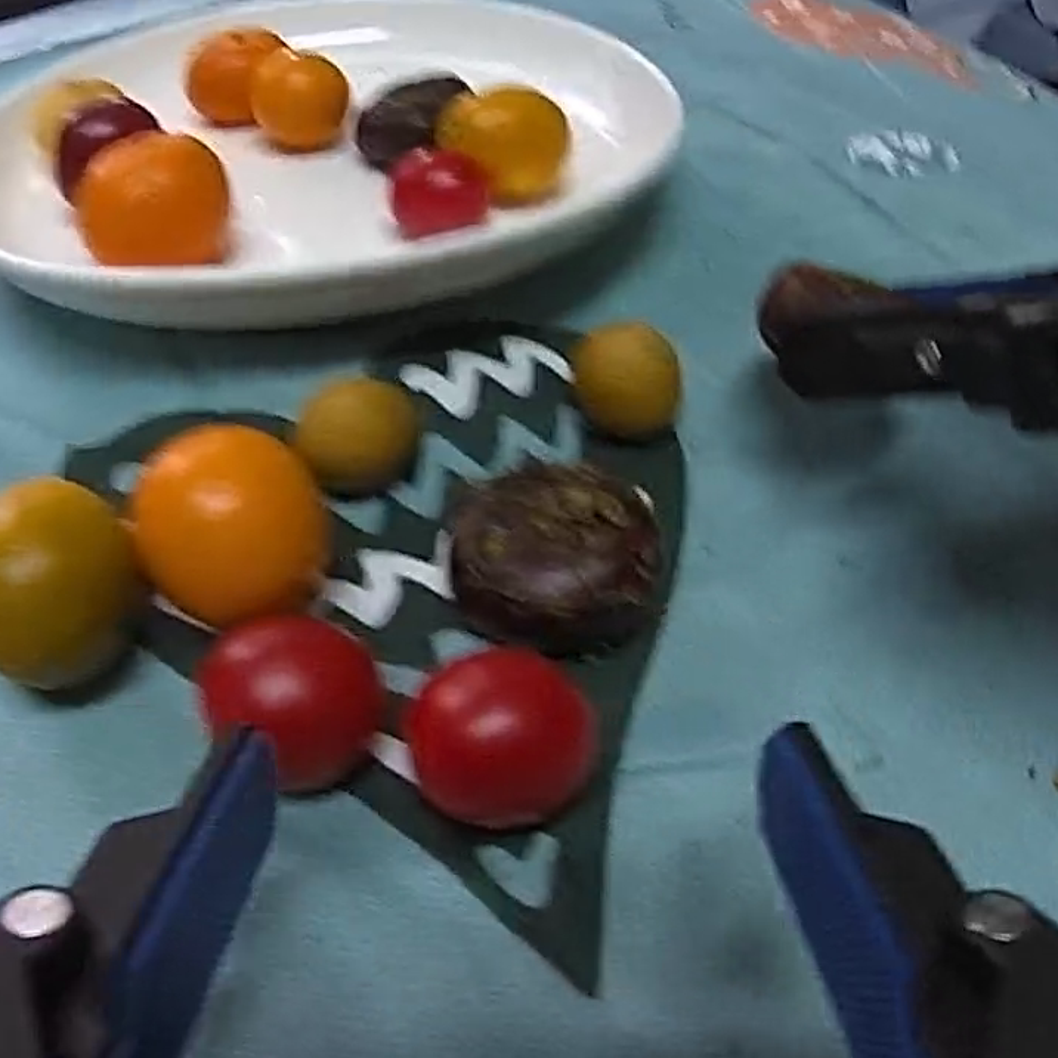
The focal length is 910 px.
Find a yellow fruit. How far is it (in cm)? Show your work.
Pixel: (362, 426)
Opposite edges: (299, 419), (415, 453)
Apparent size = √((415 − 299)² + (453 − 419)²) = 121 px
Actual size ≈ 2.6 cm
Distance = focal length × actual size ÷ apparent size = 910 × 2.6 ÷ 121 = 19.6 cm
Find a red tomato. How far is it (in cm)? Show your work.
Pixel: (501, 733)
Opposite edges: (413, 764), (595, 717)
Apparent size = √((595 − 413)² + (764 − 717)²) = 188 px
Actual size ≈ 2.9 cm
Distance = focal length × actual size ÷ apparent size = 910 × 2.9 ÷ 188 = 14.0 cm
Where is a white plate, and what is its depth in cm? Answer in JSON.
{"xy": [305, 240], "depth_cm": 26.2}
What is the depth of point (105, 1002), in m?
0.062
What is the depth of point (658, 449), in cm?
21.5
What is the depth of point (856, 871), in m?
0.081
